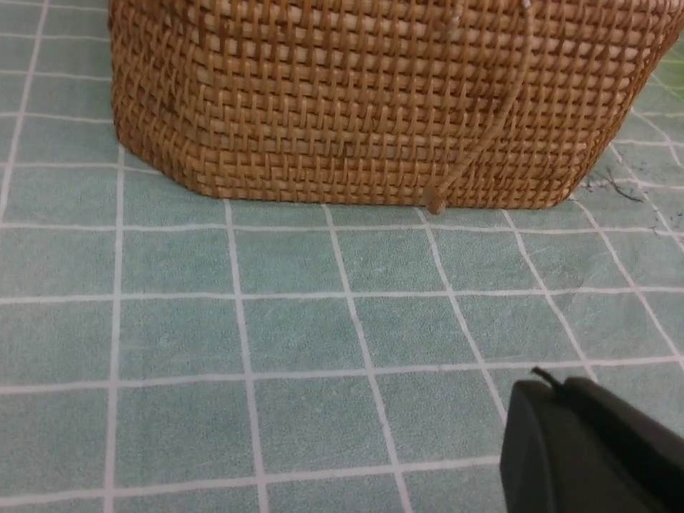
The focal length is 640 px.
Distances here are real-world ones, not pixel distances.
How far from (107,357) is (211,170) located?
100 mm

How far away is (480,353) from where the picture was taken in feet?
0.91

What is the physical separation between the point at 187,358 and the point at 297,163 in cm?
10.7

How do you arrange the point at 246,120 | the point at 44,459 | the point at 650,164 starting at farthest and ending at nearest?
the point at 650,164, the point at 246,120, the point at 44,459

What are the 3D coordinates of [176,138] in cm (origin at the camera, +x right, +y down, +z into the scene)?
(-7.4, -5.3, 28.6)

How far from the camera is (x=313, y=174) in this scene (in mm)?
303

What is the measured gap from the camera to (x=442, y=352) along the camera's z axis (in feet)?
0.89

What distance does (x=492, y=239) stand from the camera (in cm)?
33.7

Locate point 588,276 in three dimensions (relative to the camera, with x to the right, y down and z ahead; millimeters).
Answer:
(124, 10, 336)

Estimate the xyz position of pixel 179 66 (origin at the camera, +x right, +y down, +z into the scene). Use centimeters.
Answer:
(-6.6, -7.7, 26.0)

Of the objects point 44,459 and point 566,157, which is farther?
point 566,157

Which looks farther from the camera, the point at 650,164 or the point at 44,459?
the point at 650,164

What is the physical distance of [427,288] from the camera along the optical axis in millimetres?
298

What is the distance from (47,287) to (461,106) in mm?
190

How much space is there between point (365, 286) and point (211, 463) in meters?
0.11

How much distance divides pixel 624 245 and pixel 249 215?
8.19 inches

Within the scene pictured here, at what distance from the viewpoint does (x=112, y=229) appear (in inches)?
10.92

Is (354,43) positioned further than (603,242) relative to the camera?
No

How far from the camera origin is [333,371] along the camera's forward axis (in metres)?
0.25

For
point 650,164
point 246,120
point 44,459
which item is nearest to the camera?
point 44,459

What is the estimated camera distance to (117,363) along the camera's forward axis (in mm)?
229

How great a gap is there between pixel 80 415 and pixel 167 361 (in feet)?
0.12

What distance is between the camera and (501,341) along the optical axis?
0.29 meters
